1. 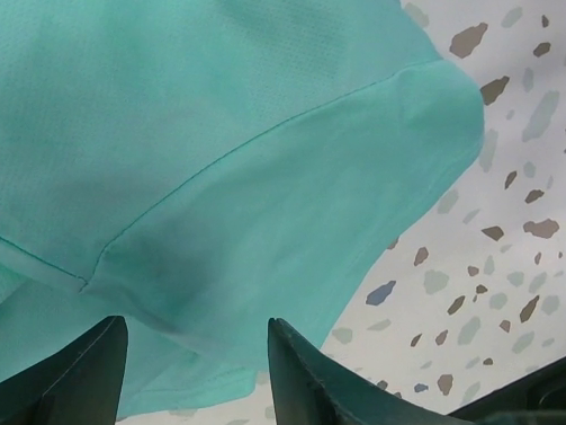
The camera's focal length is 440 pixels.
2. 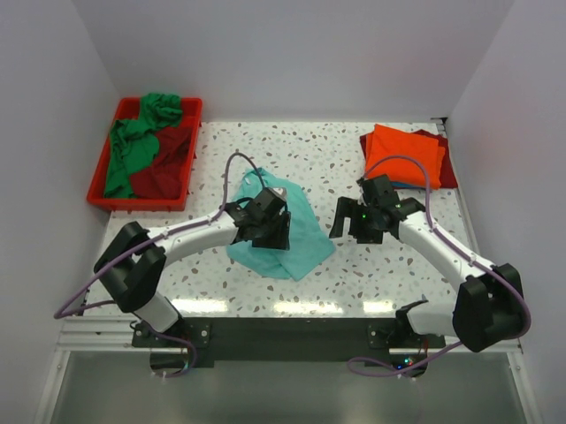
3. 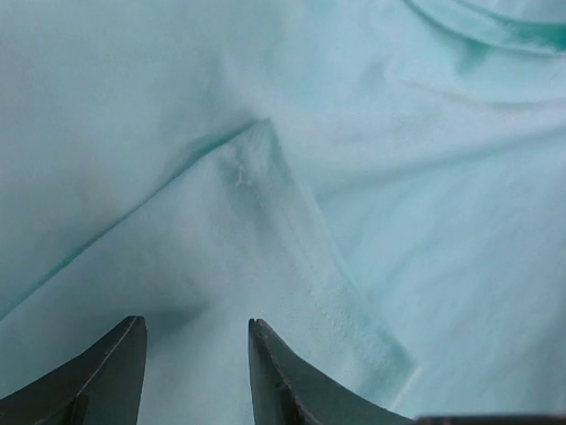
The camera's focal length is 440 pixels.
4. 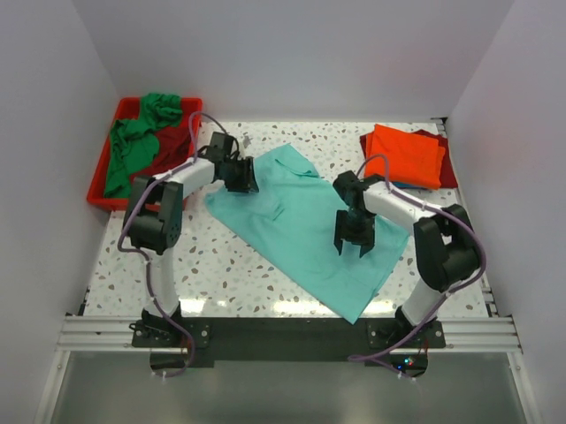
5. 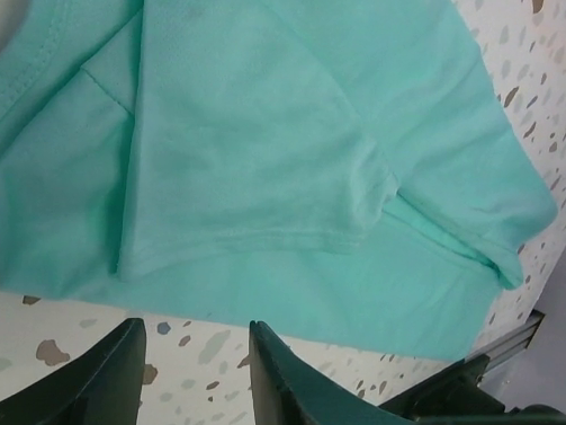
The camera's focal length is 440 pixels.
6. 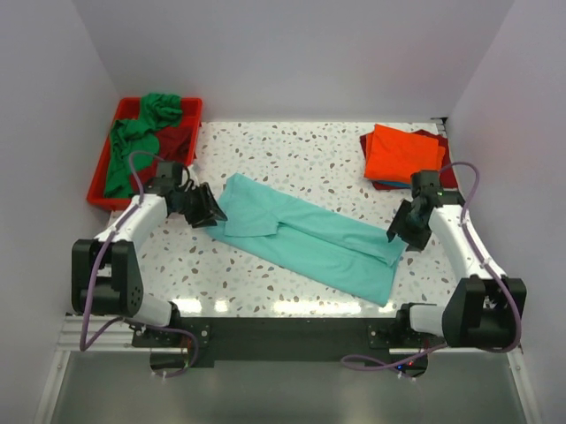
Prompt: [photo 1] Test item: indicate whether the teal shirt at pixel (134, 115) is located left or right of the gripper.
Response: Left

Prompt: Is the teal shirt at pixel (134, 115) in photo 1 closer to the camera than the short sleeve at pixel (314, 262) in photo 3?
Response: Yes

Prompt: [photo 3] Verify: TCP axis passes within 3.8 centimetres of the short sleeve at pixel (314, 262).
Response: No

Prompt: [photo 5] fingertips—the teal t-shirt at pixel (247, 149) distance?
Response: 10.5 centimetres

